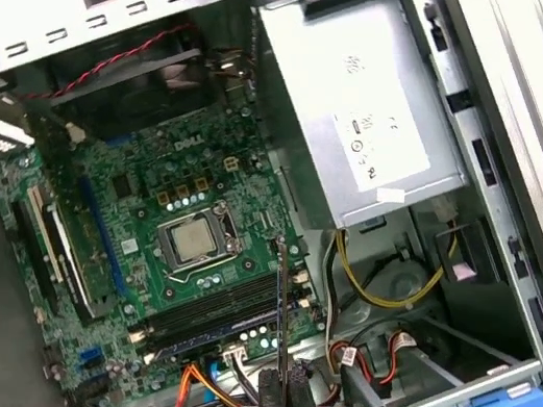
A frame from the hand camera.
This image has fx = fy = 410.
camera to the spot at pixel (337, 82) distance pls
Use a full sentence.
The camera is separated from the spot at pixel (337, 82) by 237 mm.

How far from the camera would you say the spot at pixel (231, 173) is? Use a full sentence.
The spot at pixel (231, 173) has a depth from the camera of 373 mm.

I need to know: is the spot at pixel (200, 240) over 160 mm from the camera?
yes

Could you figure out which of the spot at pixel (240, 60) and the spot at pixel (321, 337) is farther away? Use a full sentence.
Comparing the spot at pixel (321, 337) and the spot at pixel (240, 60), the more distant object is the spot at pixel (321, 337).

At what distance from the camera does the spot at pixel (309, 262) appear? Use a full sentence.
Along the camera's viewing axis, the spot at pixel (309, 262) is 379 mm out.

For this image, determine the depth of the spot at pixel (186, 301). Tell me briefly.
The spot at pixel (186, 301) sits 362 mm from the camera.

